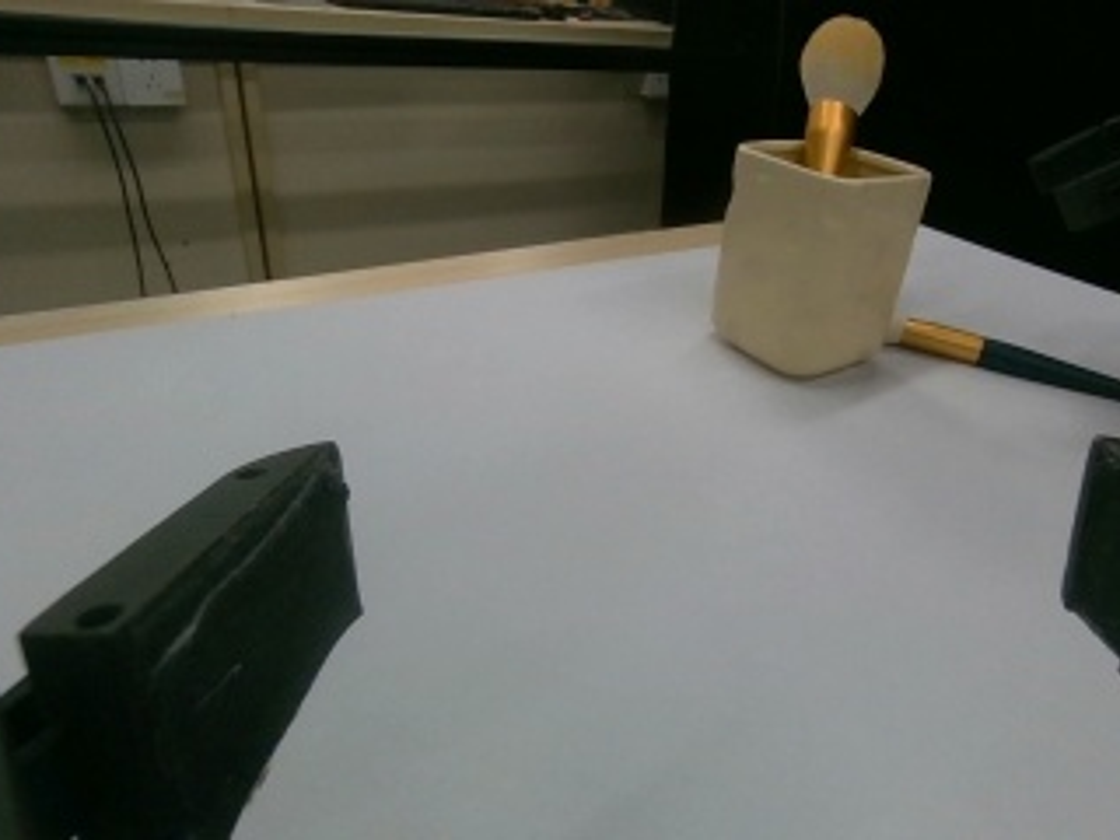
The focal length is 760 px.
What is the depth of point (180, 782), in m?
0.060
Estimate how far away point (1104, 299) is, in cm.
57.9
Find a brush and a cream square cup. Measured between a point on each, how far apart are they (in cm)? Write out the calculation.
Brush: at (841, 61), depth ~ 38.3 cm
Cream square cup: at (820, 229), depth ~ 36.5 cm
Offset in the image plane ~ 9.1 cm
Depth offset = 38.3 - 36.5 = 1.8 cm
Straight-line distance = sqrt(offset in the image plane**2 + depth offset**2) = sqrt(9.1**2 + 1.8**2) = 9.3 cm
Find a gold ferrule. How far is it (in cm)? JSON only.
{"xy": [831, 113], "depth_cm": 38.8}
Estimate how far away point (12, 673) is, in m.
0.207
